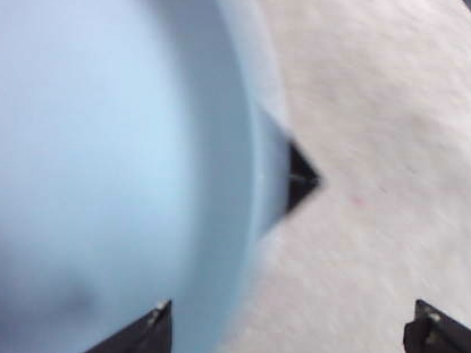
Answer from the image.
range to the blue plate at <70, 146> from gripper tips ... 123 millimetres
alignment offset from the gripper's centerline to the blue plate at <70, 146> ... left: 87 millimetres / up: 26 millimetres
